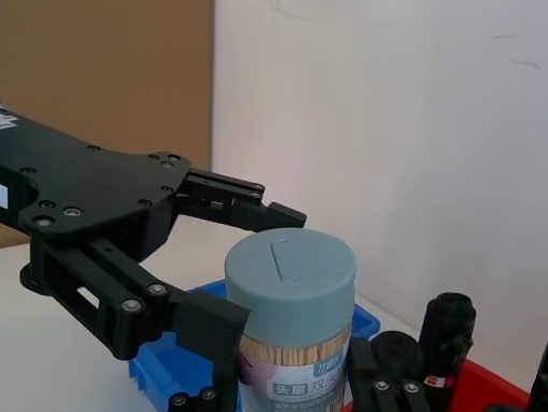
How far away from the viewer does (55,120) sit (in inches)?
28.01

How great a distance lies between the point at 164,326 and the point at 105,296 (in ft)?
0.07

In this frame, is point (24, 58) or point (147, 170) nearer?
point (147, 170)

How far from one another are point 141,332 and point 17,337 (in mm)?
483

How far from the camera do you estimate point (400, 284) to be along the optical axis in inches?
23.06

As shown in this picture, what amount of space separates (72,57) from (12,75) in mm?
92

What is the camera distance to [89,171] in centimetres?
16.5

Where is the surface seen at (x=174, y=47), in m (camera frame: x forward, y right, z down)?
(0.787, -0.180, -0.288)

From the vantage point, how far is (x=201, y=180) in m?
0.20

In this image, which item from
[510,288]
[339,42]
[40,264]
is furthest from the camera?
[339,42]

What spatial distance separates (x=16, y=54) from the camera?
0.65 metres

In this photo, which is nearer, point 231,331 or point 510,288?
point 231,331

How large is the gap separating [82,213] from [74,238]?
0.035ft

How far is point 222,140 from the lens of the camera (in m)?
0.87

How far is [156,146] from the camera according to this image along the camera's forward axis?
0.82 m

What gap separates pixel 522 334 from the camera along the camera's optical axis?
1.520 feet

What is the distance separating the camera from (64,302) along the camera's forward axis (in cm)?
13.1

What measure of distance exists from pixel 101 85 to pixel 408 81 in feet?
1.66

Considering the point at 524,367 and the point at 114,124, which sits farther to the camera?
the point at 114,124

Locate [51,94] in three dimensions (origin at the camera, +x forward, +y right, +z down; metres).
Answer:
(0.694, -0.357, -0.178)

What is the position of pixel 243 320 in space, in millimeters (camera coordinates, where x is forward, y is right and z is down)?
(131, -9, 36)

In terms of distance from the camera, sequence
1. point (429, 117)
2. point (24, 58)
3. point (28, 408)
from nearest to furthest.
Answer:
point (28, 408), point (429, 117), point (24, 58)

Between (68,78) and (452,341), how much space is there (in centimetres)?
67.9
